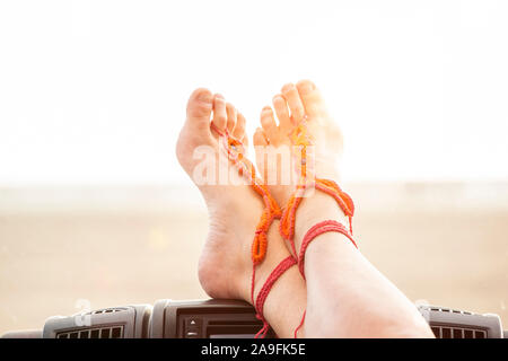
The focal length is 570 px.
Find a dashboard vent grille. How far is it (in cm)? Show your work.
Pixel: (94, 333)
Edge pixels: (57, 335), (122, 332)
Span in pixels = sqrt((122 - 57)^2 + (335 - 332)^2) = 65 px
Actual span: about 8.5 cm
Distance = focal length * actual span / span in pixels = 570 * 8.5 / 65 = 74.5 cm
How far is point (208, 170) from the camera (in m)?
0.94
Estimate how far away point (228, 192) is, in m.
0.91
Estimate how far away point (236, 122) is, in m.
1.02
